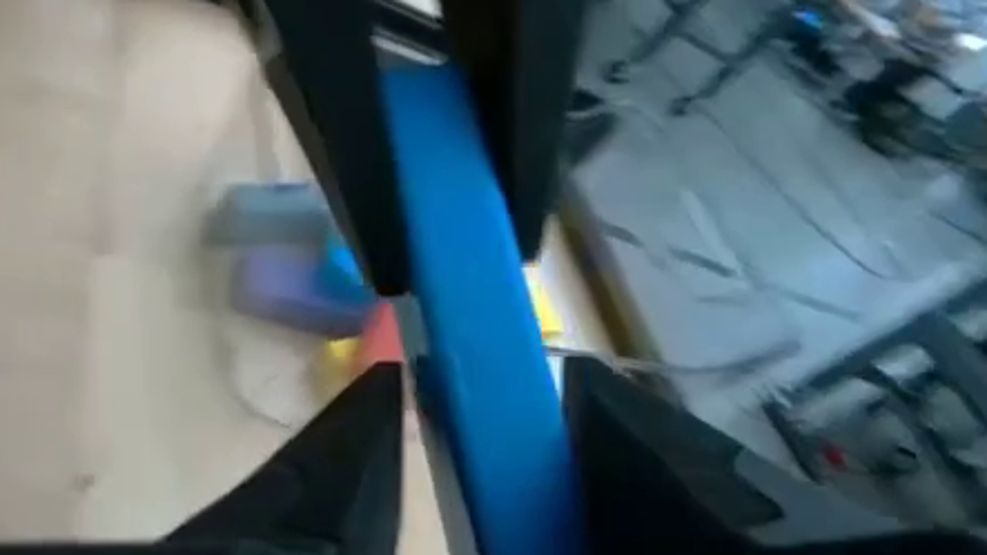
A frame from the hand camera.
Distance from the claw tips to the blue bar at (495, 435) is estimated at 19 mm.
